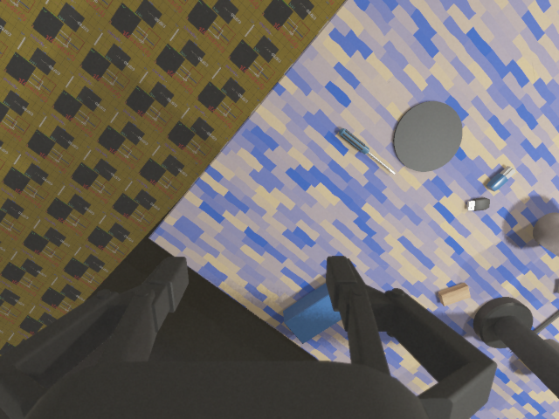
Q1. Distance of the spot at pixel (x=548, y=171) from the lens? (in centimetres) Roughly is fine.
A1. 47

Q2. Distance of the block at (x=311, y=314) from the lens? (in centimetres) Roughly is fine.
A2. 49

Q3. Distance of the screwdriver at (x=360, y=146) from the lens? (in centimetres) Roughly is fine.
A3. 44

Q4. Distance of the plug at (x=479, y=204) from the lens? (in centimetres) Roughly is fine.
A4. 48

Q5. Distance of the coaster at (x=428, y=136) from the lens? (in centimetres) Roughly is fine.
A5. 45

Q6. Distance of the spot at pixel (x=252, y=28) from the lens? (in centimetres) Roughly is fine.
A6. 107

Q7. depth from camera for the pencil at (x=546, y=323)
(in centimetres) Roughly is fine.
A7. 55

Q8. Now find how far the coaster at (x=428, y=136) is from the block at (x=311, y=314). (in centimetres) Roughly is fine.
A8. 31

